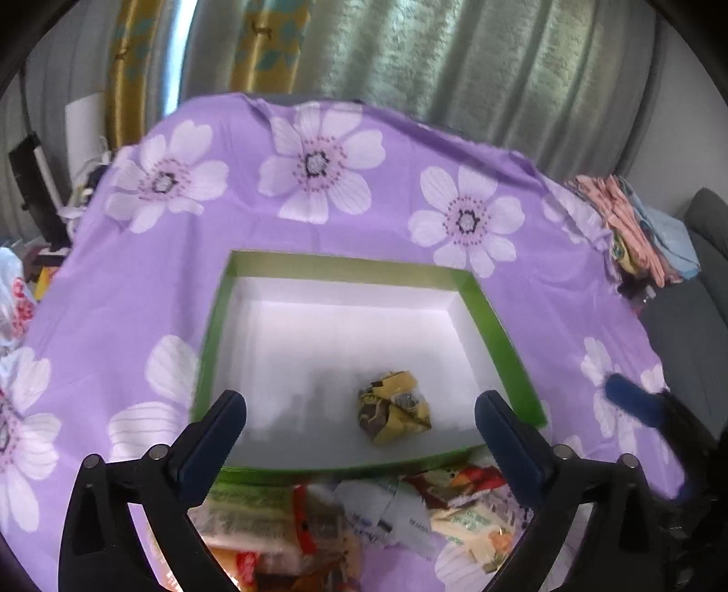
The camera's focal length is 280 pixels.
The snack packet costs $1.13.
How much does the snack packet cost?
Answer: The snack packet costs $1.13.
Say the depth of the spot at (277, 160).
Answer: Maybe 410 millimetres.
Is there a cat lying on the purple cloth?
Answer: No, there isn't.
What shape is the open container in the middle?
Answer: Rectangular
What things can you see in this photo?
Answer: Floral cloth, open box, crumpled wrapper, snack packets, gripper fingers, curtains, folded clothes, grey sofa
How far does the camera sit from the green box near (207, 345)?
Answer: It's about 182 millimetres away.
